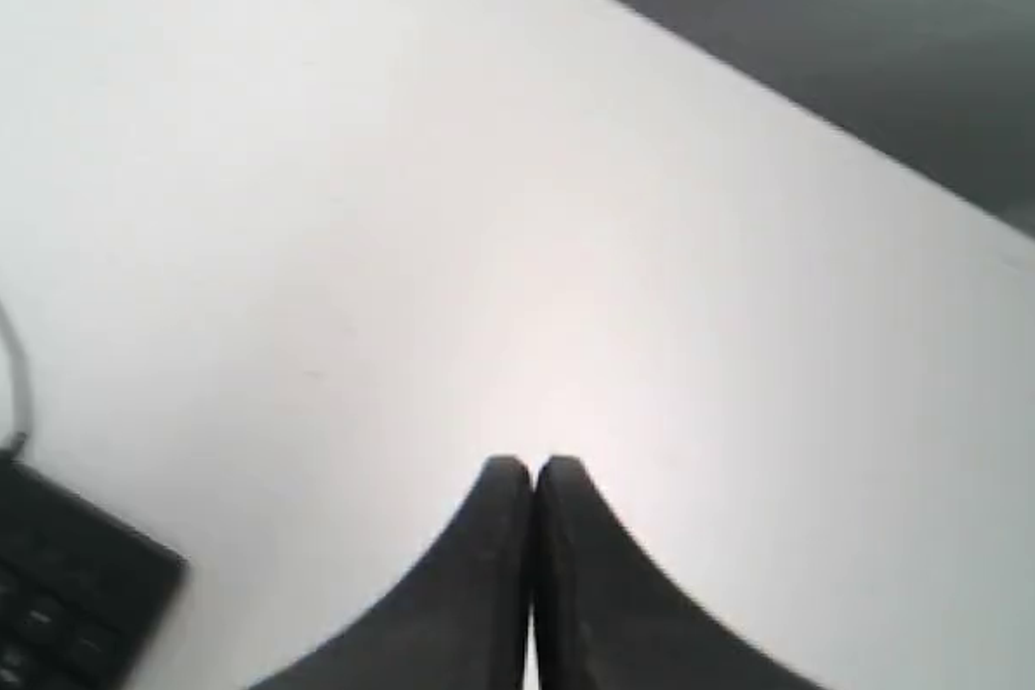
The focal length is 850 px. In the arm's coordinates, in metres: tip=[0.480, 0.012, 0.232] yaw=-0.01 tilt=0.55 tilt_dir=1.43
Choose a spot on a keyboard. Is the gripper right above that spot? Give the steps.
Keyboard: at (70, 590)
Where the gripper would land: (466, 512)
Offset right in the image ≈ -0.145 m
Offset up in the image ≈ -0.028 m
Image right, in the arm's axes = (cos(yaw), sin(yaw)) = (cos(-0.01), sin(-0.01)) = (1.000, -0.010)
Image up, in the arm's axes = (-sin(yaw), cos(yaw)) = (0.010, 1.000)
Move = offset right × image right + offset up × image up = -0.145 × (1.000, -0.010) + (-0.028) × (0.010, 1.000) = (-0.145, -0.027) m
Goal = tip + move = (0.480, 0.012) + (-0.145, -0.027) = (0.335, -0.015) m
Length of the move = √((-0.145)² + (-0.027)²) = 0.147 m
Lined up (within 0.02 m)? 0.147 ≥ 0.02, so no
